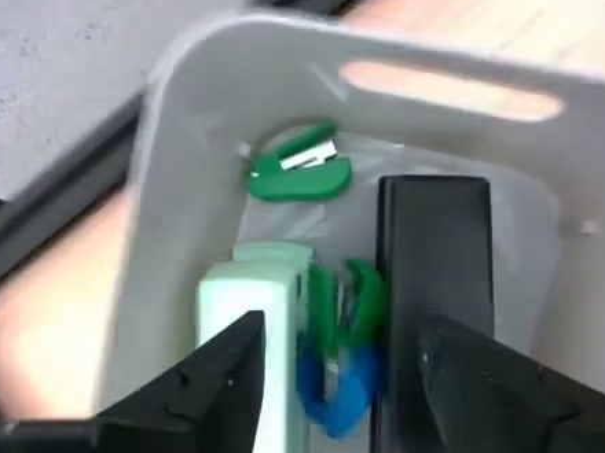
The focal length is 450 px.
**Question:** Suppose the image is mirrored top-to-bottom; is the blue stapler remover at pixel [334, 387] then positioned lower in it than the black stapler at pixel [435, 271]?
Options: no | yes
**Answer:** no

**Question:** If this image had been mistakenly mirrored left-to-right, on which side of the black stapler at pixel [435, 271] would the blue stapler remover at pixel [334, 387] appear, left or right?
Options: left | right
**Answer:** right

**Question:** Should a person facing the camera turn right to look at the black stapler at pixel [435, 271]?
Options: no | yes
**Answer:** no

